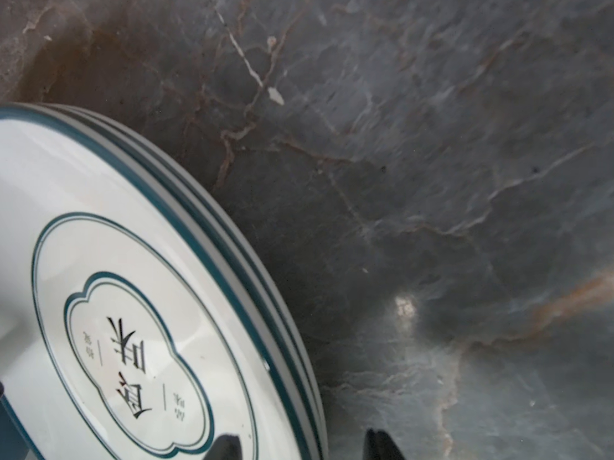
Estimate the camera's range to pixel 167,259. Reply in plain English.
From the viewpoint of this photo, pixel 167,259 is 11.7 cm away.
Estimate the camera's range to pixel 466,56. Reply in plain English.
From the viewpoint of this photo, pixel 466,56 is 8.7 cm away.
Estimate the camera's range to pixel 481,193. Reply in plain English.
From the viewpoint of this photo, pixel 481,193 is 9.4 cm away.
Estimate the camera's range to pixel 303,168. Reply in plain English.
From the viewpoint of this photo, pixel 303,168 is 11.4 cm away.
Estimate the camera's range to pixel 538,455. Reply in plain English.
From the viewpoint of this photo, pixel 538,455 is 10.8 cm away.
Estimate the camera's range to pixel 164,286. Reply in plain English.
From the viewpoint of this photo, pixel 164,286 is 12.7 cm away.
